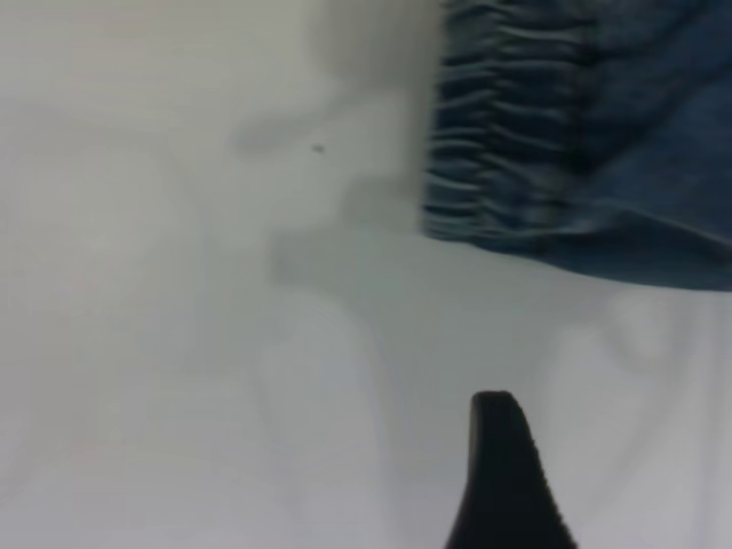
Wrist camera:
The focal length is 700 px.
The estimated depth of the spot at <189, 44> from the camera is 259 millimetres.
The picture puts the spot at <212, 488> at a depth of 271 millimetres.
From where the picture was taken, the spot at <110, 510> is about 275 millimetres away.
Going straight from the spot at <212, 488> to the spot at <110, 510> covers 42 millimetres.
The depth of the spot at <569, 420> is 258 millimetres.
The real-world distance between the spot at <569, 420> and the spot at <21, 77> is approximately 240 millimetres.
Along the camera's viewing axis, the spot at <159, 294> is 264 millimetres out.
